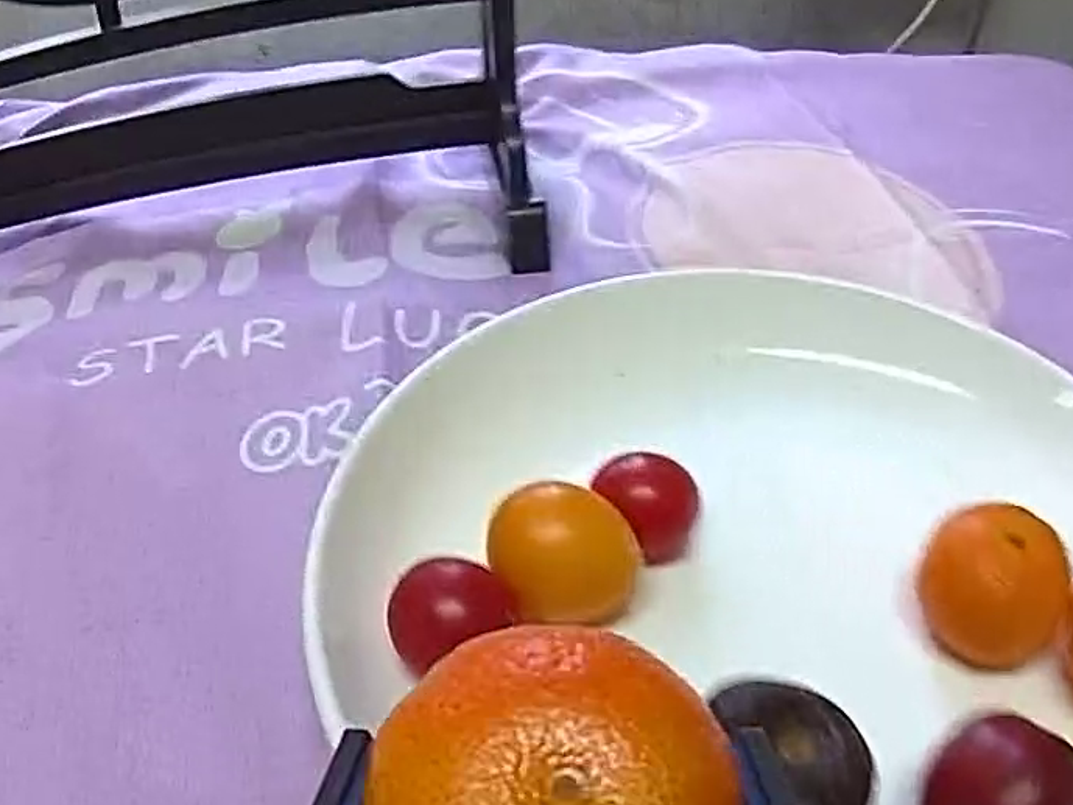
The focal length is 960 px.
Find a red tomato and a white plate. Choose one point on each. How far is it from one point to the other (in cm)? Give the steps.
Red tomato: pixel (654, 491), depth ≈ 25.4 cm
White plate: pixel (827, 414), depth ≈ 30.5 cm
Difference in the image plane ≈ 6.9 cm
Depth difference = 30.5 - 25.4 = 5.1 cm
Distance = sqrt(difference in the image plane^2 + depth difference^2) = sqrt(6.9^2 + 5.1^2) = 8.6 cm
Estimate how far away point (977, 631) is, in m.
0.227
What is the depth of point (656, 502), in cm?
25.4
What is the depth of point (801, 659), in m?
0.244
